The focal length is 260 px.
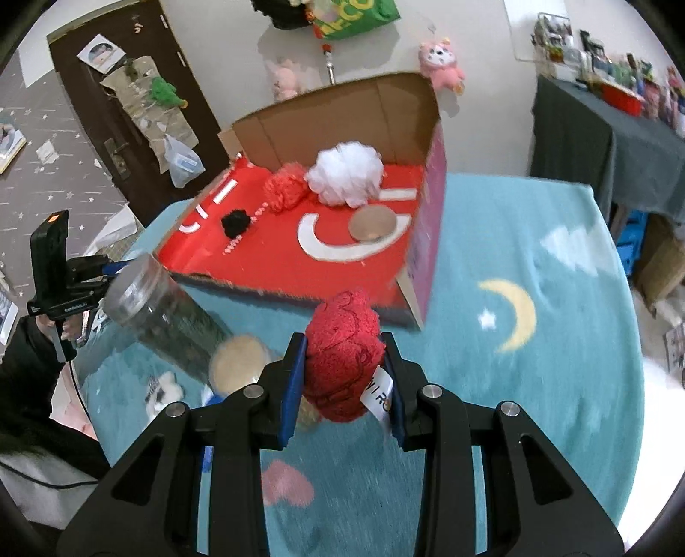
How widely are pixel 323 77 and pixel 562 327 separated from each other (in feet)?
4.397

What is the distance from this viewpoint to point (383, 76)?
0.261 m

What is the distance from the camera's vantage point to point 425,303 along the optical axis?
19.5cm

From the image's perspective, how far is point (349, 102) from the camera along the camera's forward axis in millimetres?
308

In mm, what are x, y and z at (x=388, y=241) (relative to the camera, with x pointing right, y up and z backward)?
(48, 32, -262)

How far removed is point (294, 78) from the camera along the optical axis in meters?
1.021

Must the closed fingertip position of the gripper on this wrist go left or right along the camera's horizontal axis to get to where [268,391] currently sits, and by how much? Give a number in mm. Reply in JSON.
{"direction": "left", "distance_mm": 25}

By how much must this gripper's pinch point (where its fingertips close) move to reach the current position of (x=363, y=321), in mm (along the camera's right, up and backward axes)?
(9, 16, 16)

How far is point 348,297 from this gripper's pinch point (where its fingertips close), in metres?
0.025

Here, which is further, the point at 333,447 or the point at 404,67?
the point at 404,67

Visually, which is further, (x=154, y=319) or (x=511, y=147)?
(x=511, y=147)

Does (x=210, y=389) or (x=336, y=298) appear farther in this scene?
(x=210, y=389)

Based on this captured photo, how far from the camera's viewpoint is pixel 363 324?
0.365 ft

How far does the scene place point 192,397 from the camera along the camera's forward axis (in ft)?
0.688

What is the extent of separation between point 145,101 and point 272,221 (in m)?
1.433

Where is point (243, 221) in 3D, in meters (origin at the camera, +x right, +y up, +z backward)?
(-0.140, 0.075, -0.358)

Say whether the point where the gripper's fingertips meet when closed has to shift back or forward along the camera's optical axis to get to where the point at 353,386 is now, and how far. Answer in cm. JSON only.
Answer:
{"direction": "back", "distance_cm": 3.2}

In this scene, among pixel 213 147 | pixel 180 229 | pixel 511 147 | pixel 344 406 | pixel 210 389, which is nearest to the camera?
pixel 344 406

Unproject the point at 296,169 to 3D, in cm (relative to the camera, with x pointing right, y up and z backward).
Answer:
(-6.2, 14.8, -35.1)

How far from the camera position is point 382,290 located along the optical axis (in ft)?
0.735

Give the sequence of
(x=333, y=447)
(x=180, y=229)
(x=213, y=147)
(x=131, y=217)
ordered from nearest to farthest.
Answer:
(x=333, y=447) < (x=180, y=229) < (x=131, y=217) < (x=213, y=147)

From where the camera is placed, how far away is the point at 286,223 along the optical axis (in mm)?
344

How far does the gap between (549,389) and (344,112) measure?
38.7 centimetres

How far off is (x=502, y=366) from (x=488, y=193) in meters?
0.213

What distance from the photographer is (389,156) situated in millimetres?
354

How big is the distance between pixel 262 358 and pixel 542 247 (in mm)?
255

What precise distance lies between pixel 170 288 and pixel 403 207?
0.825 ft
